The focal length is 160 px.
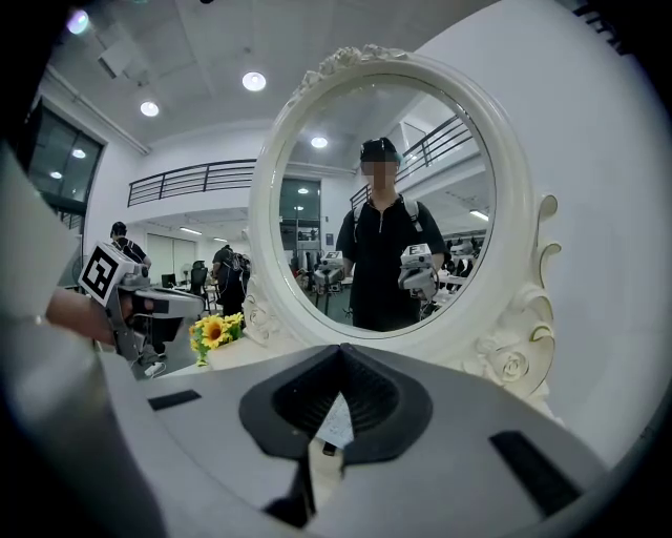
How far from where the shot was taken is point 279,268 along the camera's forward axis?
1.179 feet

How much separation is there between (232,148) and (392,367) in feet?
16.86

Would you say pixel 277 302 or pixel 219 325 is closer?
pixel 277 302

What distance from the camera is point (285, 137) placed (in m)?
0.33

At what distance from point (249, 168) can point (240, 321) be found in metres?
4.37

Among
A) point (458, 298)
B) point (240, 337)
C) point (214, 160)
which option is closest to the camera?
point (458, 298)

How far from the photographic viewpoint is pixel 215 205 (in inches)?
122.19

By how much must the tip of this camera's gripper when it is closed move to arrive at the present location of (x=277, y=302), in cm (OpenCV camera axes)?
(-12.7, 2.0, 21.5)

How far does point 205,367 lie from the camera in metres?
0.36

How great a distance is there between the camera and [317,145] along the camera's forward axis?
400.1 centimetres

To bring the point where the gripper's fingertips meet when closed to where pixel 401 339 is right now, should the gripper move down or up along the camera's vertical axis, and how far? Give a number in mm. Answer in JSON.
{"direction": "down", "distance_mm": 58}

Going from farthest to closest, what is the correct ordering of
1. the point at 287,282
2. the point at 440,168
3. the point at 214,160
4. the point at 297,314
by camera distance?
the point at 214,160
the point at 440,168
the point at 287,282
the point at 297,314

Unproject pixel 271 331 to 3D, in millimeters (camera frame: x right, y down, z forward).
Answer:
(-171, 157, 358)

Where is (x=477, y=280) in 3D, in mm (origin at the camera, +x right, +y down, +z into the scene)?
(185, 17, 177)

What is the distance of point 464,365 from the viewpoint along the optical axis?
172 mm

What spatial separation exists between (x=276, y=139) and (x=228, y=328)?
0.54 metres

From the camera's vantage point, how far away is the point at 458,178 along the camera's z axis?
2.07 meters

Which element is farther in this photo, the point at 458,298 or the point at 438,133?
the point at 438,133

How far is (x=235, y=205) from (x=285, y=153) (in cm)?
395.3

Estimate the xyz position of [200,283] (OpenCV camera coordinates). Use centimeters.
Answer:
(-282.3, 31.1, 256.6)

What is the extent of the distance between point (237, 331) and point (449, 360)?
54.8 centimetres

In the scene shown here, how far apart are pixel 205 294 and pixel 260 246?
3670 mm

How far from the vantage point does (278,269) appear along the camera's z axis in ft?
1.17

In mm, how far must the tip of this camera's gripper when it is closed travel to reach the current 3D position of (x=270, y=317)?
308

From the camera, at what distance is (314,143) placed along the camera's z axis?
395.9cm

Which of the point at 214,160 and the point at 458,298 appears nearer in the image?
the point at 458,298

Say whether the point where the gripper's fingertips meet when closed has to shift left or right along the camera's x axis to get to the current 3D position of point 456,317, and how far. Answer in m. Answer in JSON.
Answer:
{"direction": "right", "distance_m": 0.158}
